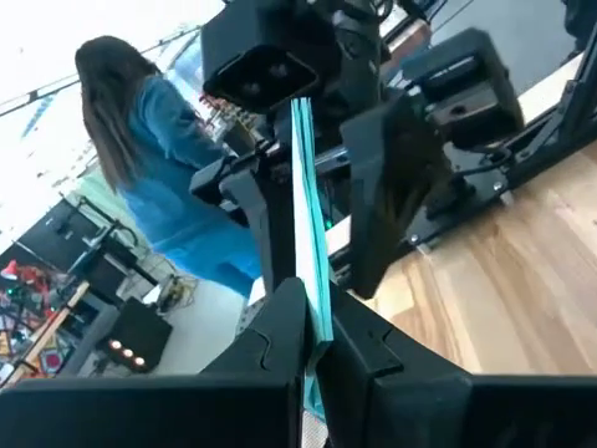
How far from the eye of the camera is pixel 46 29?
12.257ft

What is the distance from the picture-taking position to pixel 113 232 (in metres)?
4.025

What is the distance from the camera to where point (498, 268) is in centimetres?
40.3

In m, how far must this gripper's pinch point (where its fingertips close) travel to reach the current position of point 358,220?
0.064

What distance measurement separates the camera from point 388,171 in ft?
0.577

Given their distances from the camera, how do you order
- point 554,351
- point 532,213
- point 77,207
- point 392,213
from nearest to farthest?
point 392,213
point 554,351
point 532,213
point 77,207

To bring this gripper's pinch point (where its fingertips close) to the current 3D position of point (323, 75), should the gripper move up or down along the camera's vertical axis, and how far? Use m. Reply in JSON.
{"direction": "up", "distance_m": 0.096}

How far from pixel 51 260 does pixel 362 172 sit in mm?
4057

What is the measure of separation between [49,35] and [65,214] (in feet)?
5.766

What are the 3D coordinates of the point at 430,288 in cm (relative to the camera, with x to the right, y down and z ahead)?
(14.5, 7.0, 44.9)

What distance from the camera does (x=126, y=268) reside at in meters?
4.070

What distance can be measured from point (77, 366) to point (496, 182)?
348.7 cm

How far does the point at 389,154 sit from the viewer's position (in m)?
0.179

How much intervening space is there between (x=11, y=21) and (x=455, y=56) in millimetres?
4502

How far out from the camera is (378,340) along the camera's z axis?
0.231 feet

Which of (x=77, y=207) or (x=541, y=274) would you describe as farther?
(x=77, y=207)

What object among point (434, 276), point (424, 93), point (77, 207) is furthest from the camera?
point (77, 207)

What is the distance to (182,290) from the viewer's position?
4052mm

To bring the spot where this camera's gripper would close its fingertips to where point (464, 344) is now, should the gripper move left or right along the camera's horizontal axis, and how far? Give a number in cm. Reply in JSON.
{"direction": "right", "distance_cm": 14.5}

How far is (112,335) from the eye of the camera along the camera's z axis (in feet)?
9.994

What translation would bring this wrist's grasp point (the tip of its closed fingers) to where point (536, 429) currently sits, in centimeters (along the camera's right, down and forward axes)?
(1.8, -0.1, -7.2)

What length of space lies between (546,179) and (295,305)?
0.446m

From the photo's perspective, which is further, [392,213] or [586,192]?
[586,192]

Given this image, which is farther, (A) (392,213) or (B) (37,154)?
(B) (37,154)

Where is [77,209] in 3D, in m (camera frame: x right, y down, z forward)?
(-2.243, -0.146, 3.962)

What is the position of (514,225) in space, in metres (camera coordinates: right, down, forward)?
(0.223, 0.002, 0.428)

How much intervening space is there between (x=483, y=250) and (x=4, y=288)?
3873mm
